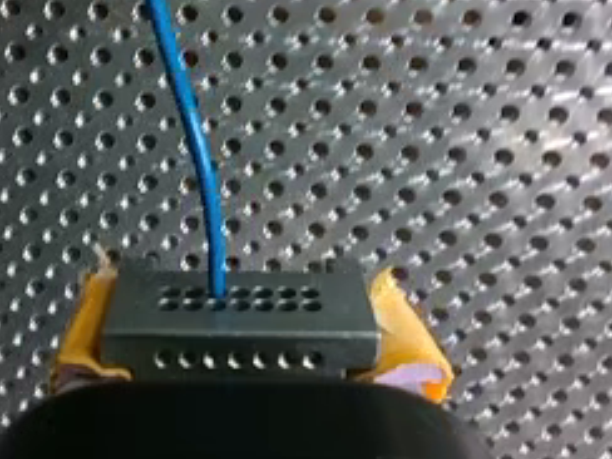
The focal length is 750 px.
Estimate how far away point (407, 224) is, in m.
0.350
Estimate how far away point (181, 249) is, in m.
0.368
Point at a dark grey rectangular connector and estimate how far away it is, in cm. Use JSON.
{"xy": [289, 327], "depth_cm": 11.9}
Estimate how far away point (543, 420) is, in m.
0.375
